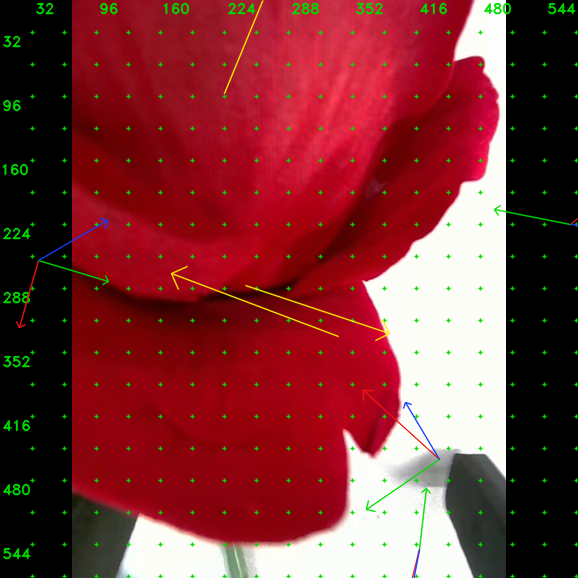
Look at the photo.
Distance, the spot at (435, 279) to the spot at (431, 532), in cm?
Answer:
approximately 8.3 centimeters
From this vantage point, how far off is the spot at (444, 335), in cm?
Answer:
approximately 9.3 centimeters
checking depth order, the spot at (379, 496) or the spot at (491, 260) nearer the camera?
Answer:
the spot at (491, 260)
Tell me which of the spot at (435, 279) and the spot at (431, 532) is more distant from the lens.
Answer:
the spot at (431, 532)
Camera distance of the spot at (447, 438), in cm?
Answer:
approximately 10.2 centimeters
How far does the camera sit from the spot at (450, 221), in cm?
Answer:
approximately 8.5 centimeters
